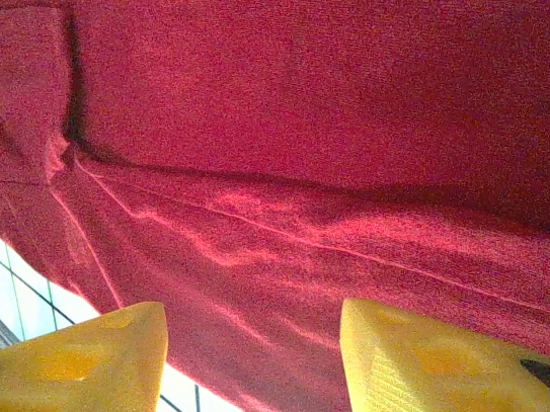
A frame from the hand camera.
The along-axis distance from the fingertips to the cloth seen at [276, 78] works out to 3.0 inches.
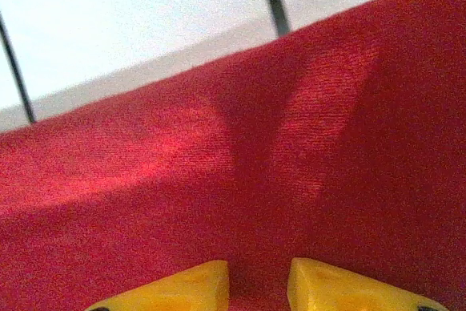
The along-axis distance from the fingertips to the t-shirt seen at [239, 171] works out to 0.5 inches.
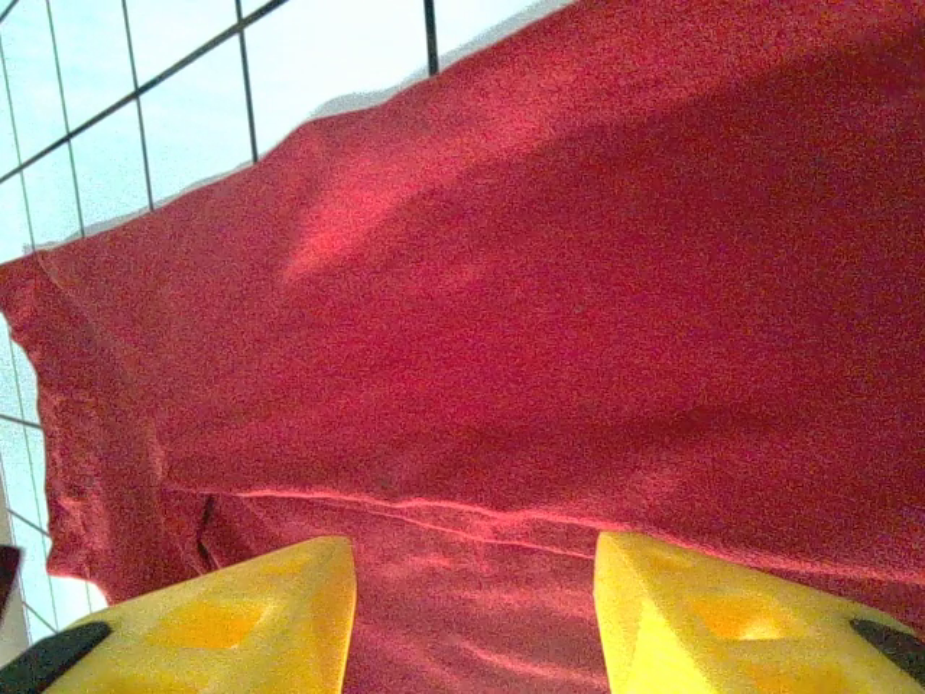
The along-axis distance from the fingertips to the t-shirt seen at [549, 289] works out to 3.1 inches.
